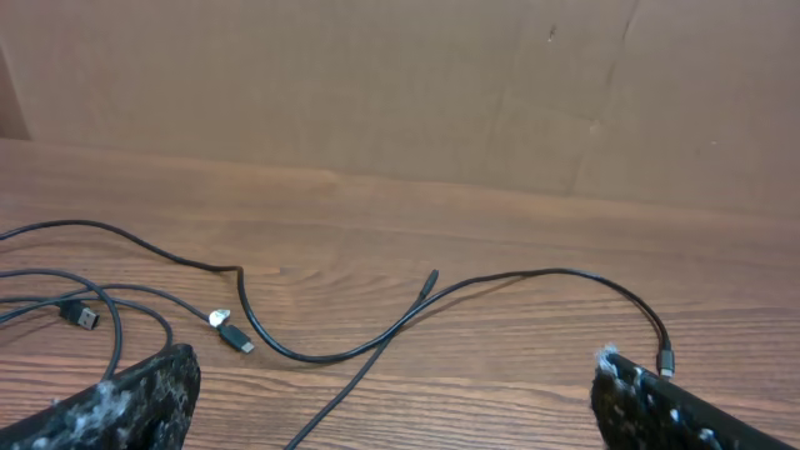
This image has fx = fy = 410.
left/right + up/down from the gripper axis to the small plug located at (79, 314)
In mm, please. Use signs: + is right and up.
(-241, -120)
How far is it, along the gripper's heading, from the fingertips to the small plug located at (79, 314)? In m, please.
0.170
